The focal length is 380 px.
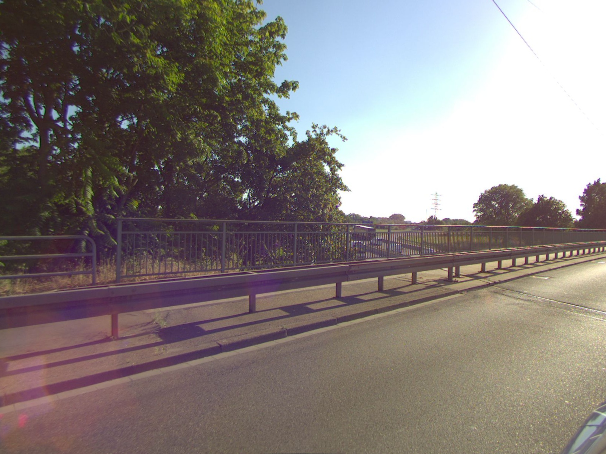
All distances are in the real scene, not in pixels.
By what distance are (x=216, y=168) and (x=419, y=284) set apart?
8.62 m

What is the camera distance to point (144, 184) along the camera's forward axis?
12.3 meters

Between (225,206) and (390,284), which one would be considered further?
(225,206)

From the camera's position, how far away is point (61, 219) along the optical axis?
28.7 feet

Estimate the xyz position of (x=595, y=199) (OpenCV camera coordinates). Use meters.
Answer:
(53.55, -4.84, 68.68)

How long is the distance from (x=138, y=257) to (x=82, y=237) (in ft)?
4.27

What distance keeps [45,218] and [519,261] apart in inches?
612

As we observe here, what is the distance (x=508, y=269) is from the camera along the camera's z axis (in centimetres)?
1158

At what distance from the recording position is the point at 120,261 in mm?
7781

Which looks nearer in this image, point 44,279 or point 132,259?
point 44,279

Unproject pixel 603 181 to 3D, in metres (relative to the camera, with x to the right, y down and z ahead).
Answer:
(55.74, -8.14, 69.65)

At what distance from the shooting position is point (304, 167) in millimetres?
15580

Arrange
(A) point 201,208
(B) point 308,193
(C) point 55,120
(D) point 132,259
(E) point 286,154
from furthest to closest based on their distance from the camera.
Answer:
(E) point 286,154
(B) point 308,193
(A) point 201,208
(C) point 55,120
(D) point 132,259

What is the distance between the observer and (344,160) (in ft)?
45.7

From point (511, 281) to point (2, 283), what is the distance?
11.3 m

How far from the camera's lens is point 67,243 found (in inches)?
367

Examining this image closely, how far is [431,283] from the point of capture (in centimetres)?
865

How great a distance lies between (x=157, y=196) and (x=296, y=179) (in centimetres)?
629

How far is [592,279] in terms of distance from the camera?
1034 cm

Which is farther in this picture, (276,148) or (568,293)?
(276,148)

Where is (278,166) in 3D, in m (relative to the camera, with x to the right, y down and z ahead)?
(-0.98, -2.33, 15.04)

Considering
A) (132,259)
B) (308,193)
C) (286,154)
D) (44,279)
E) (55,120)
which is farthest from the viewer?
(286,154)

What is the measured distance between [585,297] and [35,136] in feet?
42.8
